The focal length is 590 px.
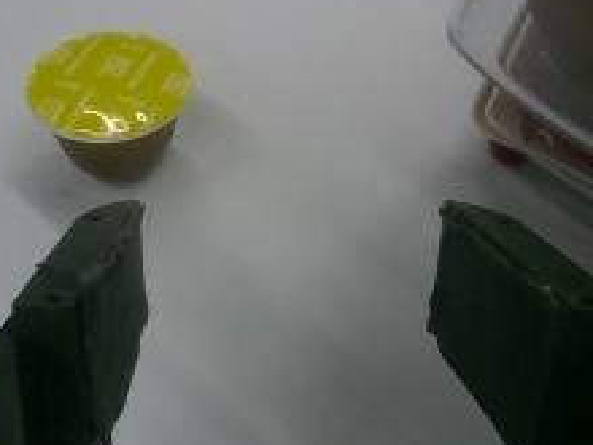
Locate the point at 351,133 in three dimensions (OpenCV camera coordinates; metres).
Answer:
(0.021, -0.035, 0.232)

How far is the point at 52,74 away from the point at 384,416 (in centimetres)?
14.5

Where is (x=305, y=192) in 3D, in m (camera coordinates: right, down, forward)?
(0.003, -0.011, 0.212)

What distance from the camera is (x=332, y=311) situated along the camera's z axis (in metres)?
0.185

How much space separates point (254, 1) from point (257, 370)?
18.5 centimetres

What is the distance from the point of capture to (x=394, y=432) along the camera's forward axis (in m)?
0.165

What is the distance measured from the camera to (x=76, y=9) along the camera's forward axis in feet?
0.853

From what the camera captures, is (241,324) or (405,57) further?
(405,57)

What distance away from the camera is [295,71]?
0.251 metres

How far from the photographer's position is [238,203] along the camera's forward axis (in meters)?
0.205

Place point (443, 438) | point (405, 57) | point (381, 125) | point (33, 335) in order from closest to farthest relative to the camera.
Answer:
point (33, 335)
point (443, 438)
point (381, 125)
point (405, 57)

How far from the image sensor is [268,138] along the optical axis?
8.86 inches

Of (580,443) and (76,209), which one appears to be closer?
(580,443)

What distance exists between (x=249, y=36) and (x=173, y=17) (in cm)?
3.7

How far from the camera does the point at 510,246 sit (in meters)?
0.087

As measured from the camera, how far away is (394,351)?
18.0cm

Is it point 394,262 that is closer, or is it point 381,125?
point 394,262

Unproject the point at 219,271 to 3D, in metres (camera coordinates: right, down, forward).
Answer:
(-0.025, 0.016, 0.188)

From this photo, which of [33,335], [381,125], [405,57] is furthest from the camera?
[405,57]

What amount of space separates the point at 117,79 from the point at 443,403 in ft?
0.455

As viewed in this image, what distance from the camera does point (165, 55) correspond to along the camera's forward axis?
19.3cm

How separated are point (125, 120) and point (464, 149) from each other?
0.132 metres

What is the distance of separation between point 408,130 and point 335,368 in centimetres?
10.6
